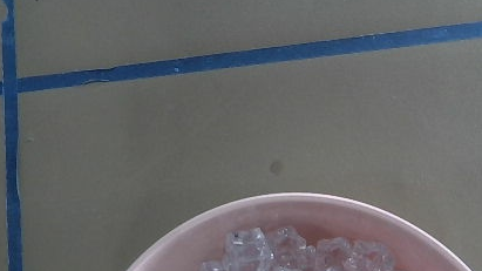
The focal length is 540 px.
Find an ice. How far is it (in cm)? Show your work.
Position in the image: (249, 257)
Edges: (225, 257), (270, 249)
Size in the image = sqrt((270 - 225)^2 + (257 - 249)^2) = 46 px
Actual size: about 2.5 cm
Distance = focal length * actual size / size in the image = 540 * 2.5 / 46 = 29.3 cm
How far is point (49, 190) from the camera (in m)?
0.354
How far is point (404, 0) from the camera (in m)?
0.346
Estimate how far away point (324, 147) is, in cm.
34.1
